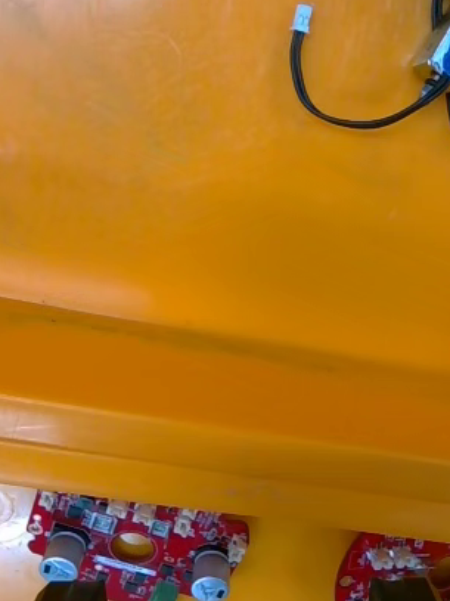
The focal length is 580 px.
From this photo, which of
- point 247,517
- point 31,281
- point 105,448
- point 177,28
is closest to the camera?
point 105,448

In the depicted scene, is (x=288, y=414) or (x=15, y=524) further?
(x=15, y=524)

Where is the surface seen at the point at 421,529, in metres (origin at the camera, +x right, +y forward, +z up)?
(0.063, 0.182, -0.074)

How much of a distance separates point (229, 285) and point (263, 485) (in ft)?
0.26

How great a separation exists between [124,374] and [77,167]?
77 millimetres

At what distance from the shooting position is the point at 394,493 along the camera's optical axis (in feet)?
0.58

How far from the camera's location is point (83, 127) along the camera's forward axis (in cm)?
20.7

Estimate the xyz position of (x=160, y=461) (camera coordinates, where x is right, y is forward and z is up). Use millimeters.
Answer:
(-19, 173, -48)

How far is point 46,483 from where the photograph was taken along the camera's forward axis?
0.574ft

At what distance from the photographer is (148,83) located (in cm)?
20.3

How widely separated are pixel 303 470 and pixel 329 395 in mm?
35

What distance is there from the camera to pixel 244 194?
21.4 centimetres

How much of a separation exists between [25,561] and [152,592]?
5.9cm

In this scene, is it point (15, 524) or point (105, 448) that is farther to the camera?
point (15, 524)

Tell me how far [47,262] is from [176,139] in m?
0.07

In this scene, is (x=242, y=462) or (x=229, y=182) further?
(x=229, y=182)

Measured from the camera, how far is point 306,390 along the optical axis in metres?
0.20

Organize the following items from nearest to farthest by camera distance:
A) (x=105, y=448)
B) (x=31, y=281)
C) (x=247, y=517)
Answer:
1. (x=105, y=448)
2. (x=31, y=281)
3. (x=247, y=517)

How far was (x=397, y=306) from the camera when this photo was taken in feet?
0.75

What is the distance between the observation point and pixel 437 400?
0.21m

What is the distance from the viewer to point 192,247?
22.0 cm

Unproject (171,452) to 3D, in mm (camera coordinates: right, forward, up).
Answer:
(-16, 172, -46)

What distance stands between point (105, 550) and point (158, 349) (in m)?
0.10
